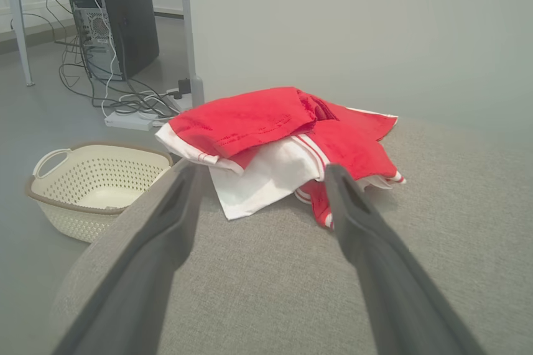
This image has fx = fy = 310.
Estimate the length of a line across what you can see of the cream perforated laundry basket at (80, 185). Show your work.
True size ≈ 24.9 cm
Endpoints: (48, 217), (123, 145)
Size in the image = √((123 - 48)² + (217 - 145)²) = 104 px
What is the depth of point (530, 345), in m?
0.205
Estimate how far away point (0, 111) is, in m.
1.317
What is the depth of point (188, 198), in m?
0.091
